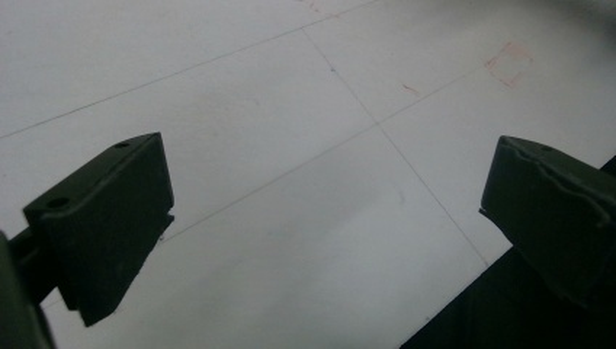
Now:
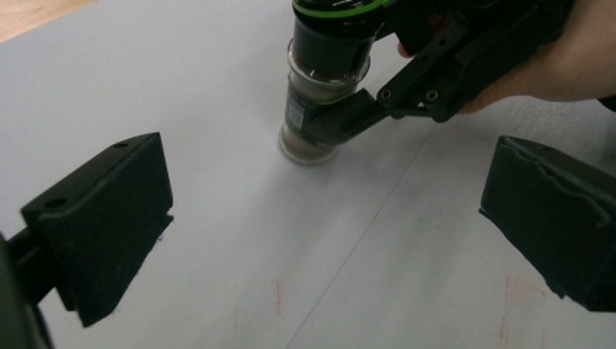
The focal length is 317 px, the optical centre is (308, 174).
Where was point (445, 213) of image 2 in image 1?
[479, 0]
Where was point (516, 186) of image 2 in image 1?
on the gripper
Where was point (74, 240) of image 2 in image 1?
on the gripper
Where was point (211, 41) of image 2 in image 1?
out of view
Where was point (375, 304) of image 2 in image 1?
[408, 18]
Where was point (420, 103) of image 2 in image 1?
moved
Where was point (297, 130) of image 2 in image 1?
moved
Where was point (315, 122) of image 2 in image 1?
moved
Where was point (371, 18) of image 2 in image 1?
moved
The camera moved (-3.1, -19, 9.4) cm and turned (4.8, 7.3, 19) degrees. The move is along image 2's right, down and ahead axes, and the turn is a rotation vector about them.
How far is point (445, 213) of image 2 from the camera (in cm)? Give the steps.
In image 1: (479, 0)
Lens distortion: small
Corrected for the turn = (479, 0) rotated by (-4.8, -7.3, -19) degrees = (370, 4)
Disparity in y = 4 - 213 = -209 px
Pixels from centre = 4 - 174 = -170 px
Depth = (focal length * move down - pixels from centre * move ahead) / disparity = (317 * (-19) - (-170) * 9.4) / (-209) = (-6023 - (-1598)) / (-209) = -4425 / (-209) = 21.2 cm
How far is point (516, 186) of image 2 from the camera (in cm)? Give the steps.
In image 1: it moves with the camera, so can't triangulate
Depth by eye ~ 7.7 cm
